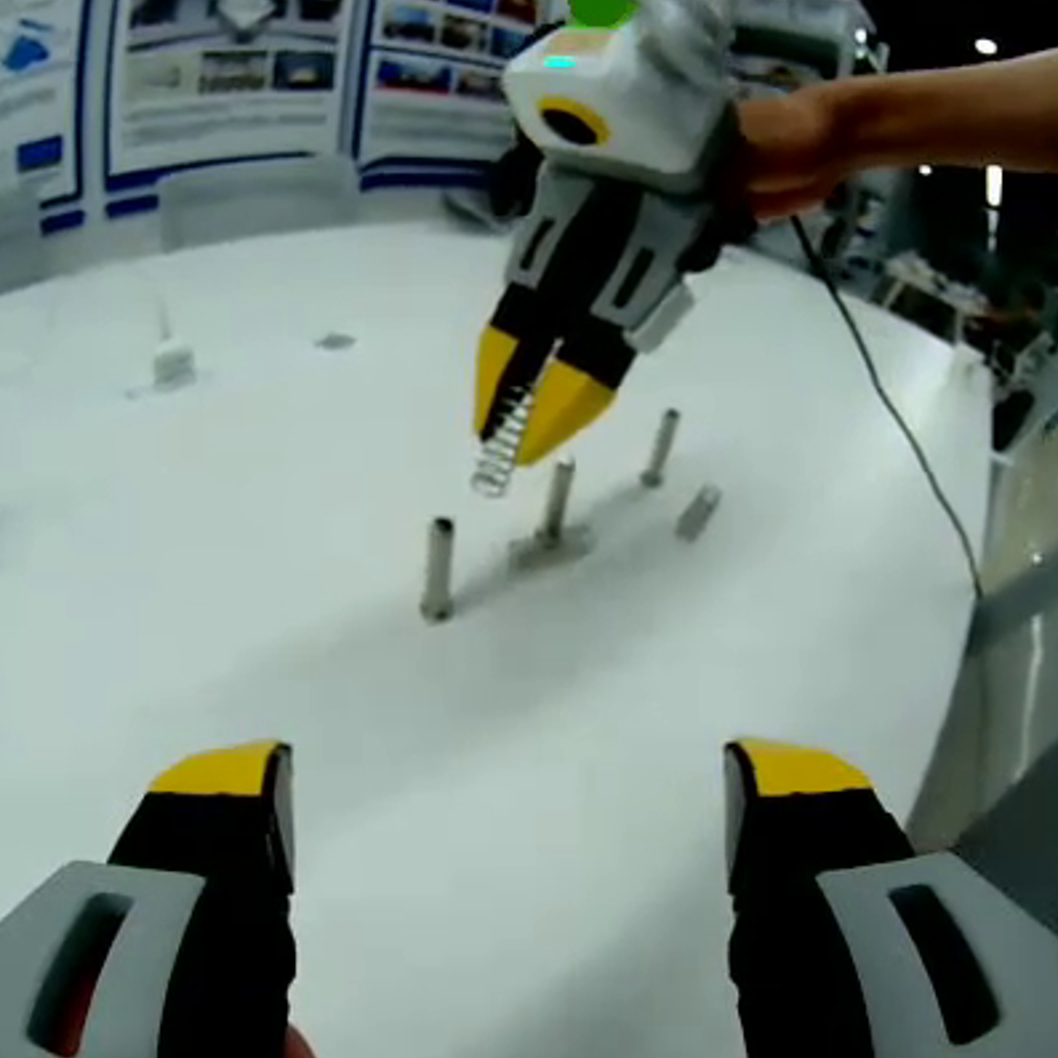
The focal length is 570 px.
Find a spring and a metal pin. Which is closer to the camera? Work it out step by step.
Spring: pixel (499, 451), depth ≈ 24.0 cm
Metal pin: pixel (670, 417), depth ≈ 37.5 cm
Compare the depths: 24.0 < 37.5
Closer: spring
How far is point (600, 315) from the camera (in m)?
0.21
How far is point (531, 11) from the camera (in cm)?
201.6
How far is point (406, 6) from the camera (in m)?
1.68
